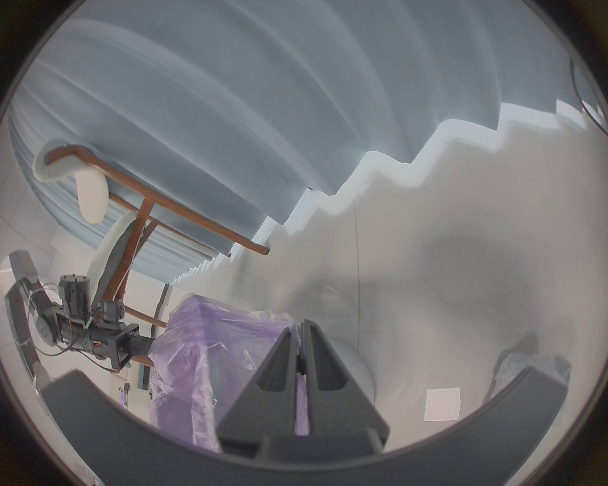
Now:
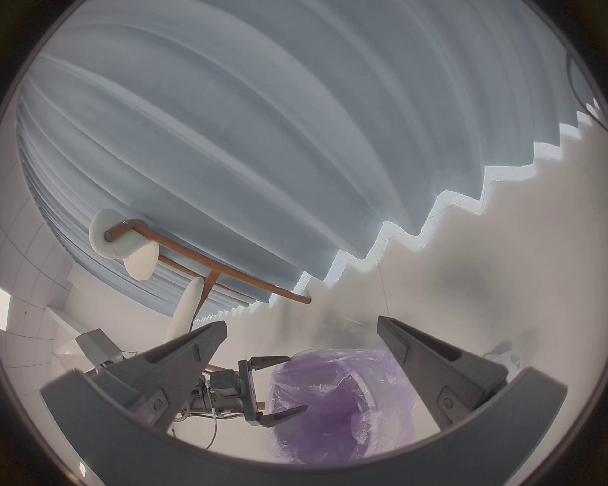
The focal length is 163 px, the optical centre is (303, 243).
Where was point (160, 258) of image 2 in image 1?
[111, 197]
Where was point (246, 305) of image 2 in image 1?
[209, 258]
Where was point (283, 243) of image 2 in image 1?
[230, 167]
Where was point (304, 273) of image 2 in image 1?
[267, 219]
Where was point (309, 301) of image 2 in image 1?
[266, 251]
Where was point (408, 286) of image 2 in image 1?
[393, 233]
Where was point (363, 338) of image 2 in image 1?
[320, 302]
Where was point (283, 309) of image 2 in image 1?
[242, 263]
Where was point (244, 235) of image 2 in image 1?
[180, 152]
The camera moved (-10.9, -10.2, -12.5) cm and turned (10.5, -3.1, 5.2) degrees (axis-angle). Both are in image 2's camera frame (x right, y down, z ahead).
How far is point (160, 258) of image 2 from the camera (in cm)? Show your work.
Same point in image 1: (111, 197)
Lens distortion: too large to triangulate
Depth by eye ≈ 56.6 cm
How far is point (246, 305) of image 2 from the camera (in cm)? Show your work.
Same point in image 1: (209, 258)
Lens distortion: too large to triangulate
Depth by eye ≈ 96.7 cm
